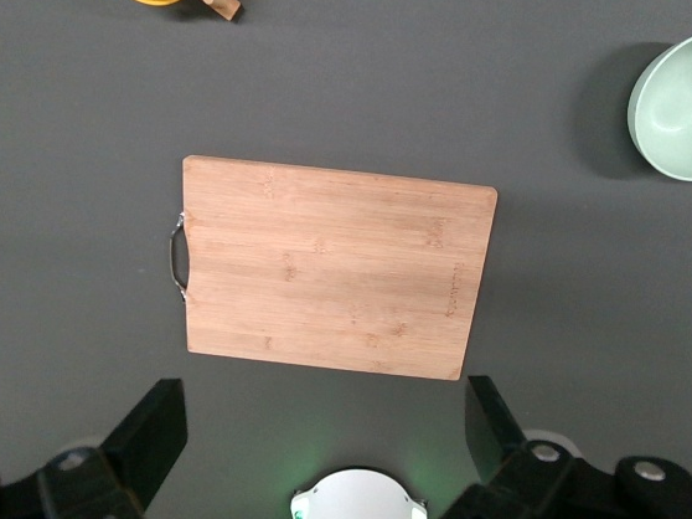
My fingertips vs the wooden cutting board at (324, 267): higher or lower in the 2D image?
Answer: lower
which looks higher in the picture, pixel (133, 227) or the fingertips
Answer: pixel (133, 227)
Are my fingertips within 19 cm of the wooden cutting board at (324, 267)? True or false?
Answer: false
